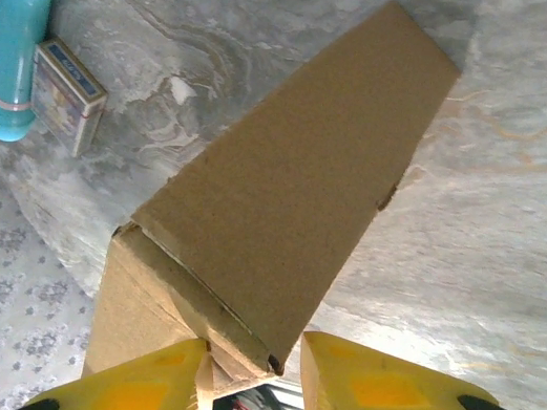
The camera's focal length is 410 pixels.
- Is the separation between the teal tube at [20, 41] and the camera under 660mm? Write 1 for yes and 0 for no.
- 1
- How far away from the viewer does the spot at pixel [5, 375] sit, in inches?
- Approx. 25in.
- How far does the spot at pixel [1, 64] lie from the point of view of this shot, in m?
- Approx. 0.31m.
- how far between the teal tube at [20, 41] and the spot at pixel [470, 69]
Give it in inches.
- Approx. 12in.
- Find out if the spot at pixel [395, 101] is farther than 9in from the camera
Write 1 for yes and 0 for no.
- 0
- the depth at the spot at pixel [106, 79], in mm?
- Approx. 300mm.
